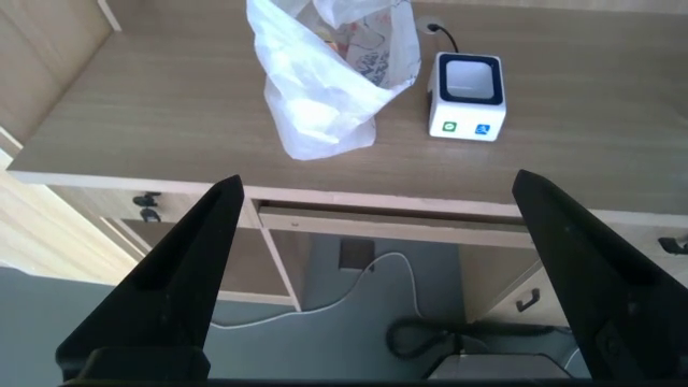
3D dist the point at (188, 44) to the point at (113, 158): 27.3 centimeters
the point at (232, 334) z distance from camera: 106.3 centimeters
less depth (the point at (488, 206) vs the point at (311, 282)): the point at (488, 206)
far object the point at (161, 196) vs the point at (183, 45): the point at (183, 45)
